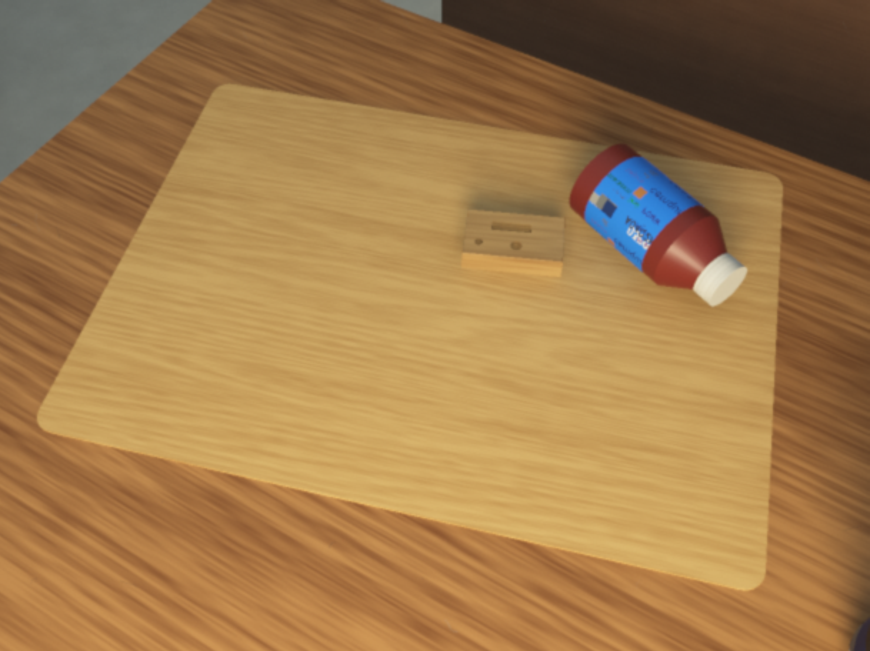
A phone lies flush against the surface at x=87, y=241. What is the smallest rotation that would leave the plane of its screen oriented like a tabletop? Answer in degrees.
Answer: 0 deg.
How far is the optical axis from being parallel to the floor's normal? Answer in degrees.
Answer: 36 deg.
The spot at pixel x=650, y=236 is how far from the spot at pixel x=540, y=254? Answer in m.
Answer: 0.07 meters.
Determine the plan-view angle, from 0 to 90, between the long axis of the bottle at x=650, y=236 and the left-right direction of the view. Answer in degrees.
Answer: 53 deg.
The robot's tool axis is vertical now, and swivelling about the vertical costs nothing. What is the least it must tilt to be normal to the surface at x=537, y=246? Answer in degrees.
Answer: 0 deg.
